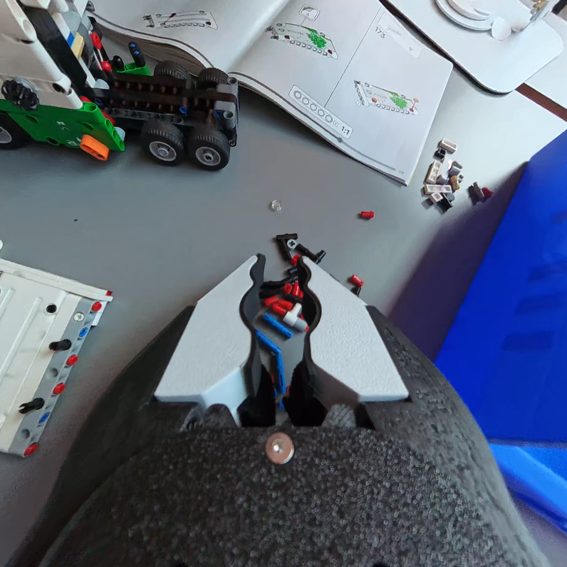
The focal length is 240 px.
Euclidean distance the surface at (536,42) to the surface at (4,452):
24.0 in
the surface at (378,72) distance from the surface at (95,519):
13.3 in
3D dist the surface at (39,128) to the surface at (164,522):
9.1 in
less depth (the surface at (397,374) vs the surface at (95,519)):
the surface at (95,519)
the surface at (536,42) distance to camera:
11.1 in
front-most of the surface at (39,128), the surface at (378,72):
the surface at (39,128)
